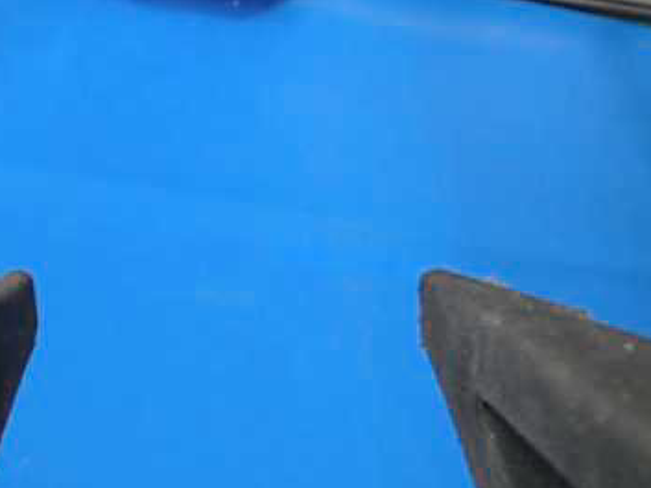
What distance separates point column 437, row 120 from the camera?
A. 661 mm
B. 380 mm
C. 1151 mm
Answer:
A
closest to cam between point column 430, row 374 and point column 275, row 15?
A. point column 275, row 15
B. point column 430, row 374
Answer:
B
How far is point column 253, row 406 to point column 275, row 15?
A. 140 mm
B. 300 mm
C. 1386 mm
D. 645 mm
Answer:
B
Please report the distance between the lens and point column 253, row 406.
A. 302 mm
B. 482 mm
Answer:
B
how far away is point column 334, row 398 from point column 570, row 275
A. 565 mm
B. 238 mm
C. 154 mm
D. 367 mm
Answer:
C
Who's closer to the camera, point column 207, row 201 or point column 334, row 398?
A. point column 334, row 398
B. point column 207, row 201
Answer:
A
